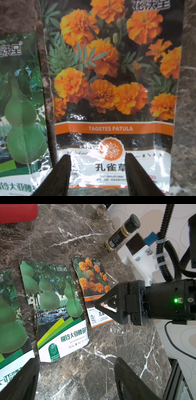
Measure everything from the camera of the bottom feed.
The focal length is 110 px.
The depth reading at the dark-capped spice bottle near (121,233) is 35.5 cm.
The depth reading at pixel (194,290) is 16.9 cm.
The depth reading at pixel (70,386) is 18.9 cm.
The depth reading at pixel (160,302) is 18.4 cm.
